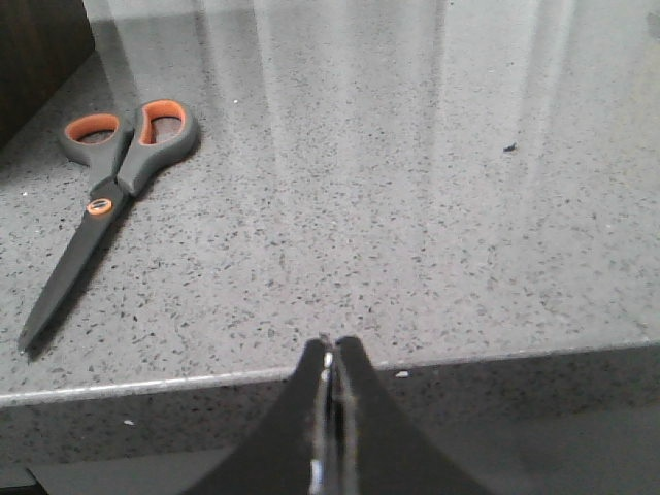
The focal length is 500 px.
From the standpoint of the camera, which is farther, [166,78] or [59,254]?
[166,78]

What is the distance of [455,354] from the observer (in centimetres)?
16.8

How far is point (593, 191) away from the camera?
0.790 ft

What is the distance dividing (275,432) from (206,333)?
0.11 metres

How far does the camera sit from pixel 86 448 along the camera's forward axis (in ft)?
0.58

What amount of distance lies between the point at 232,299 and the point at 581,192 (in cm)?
16.9

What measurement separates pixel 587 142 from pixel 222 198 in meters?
0.20

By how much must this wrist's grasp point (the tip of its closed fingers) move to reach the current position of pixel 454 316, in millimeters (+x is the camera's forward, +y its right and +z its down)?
(64, 42, -3)

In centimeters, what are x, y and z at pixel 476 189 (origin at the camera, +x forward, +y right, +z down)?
(24.7, 7.0, -2.3)

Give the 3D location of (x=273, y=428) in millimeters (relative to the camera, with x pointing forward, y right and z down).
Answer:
(77, -9, 29)

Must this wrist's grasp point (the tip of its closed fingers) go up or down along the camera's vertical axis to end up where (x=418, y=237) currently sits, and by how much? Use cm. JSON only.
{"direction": "up", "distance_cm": 3.1}

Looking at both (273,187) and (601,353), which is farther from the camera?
(273,187)

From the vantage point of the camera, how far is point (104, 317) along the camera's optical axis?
0.622 feet

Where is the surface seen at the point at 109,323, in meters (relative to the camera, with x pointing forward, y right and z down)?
(0.187, -0.083, 0.032)

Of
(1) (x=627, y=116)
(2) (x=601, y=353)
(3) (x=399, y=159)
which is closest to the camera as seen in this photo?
(2) (x=601, y=353)

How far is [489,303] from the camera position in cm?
18.6

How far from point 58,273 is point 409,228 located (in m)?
0.15

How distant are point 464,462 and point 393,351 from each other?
5.8 cm

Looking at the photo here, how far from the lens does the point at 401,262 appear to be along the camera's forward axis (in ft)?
0.68

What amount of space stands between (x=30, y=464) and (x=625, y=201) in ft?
0.86

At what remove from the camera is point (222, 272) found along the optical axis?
20.7cm

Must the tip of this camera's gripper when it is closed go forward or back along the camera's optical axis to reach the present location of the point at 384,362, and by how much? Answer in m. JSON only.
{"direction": "forward", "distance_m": 0.050}

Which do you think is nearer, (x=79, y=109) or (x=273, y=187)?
(x=273, y=187)

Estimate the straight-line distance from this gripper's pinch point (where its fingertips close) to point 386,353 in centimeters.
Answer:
5.6

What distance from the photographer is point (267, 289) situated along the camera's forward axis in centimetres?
19.8

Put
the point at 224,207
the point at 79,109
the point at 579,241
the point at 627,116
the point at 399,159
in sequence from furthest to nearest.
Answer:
1. the point at 79,109
2. the point at 627,116
3. the point at 399,159
4. the point at 224,207
5. the point at 579,241

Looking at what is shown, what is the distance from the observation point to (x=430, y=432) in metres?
0.18
